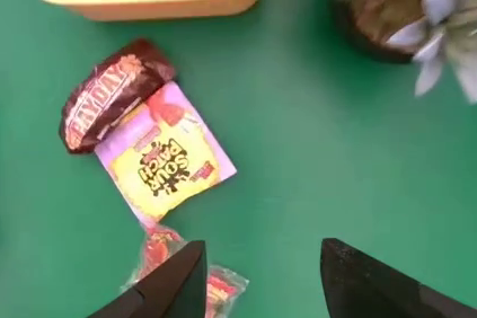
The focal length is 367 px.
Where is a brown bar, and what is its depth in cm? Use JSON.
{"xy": [114, 94], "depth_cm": 24.8}
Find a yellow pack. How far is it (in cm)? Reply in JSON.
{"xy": [165, 161], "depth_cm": 26.5}
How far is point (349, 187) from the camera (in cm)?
27.1
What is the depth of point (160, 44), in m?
0.266
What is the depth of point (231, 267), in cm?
28.1
